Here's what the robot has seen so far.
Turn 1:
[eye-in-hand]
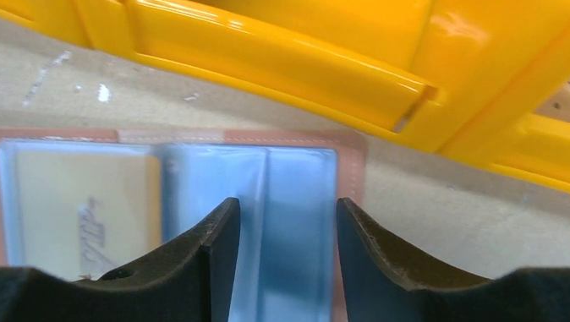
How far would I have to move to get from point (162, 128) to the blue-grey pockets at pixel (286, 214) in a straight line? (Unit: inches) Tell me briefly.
My estimate is 2.5 inches.
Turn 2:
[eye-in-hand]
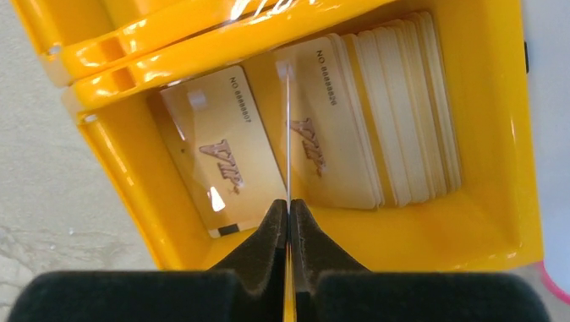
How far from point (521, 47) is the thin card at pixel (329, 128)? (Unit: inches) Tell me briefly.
Approximately 3.3 inches.
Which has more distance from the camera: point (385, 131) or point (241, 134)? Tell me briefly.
The farther one is point (241, 134).
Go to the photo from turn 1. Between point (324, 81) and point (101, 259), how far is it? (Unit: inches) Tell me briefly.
The distance is about 5.0 inches.
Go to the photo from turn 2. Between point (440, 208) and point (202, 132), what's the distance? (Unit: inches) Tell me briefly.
Best guess: 5.0 inches.
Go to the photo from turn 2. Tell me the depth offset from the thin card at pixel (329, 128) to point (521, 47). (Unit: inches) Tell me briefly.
Around -2.5 inches, I think.
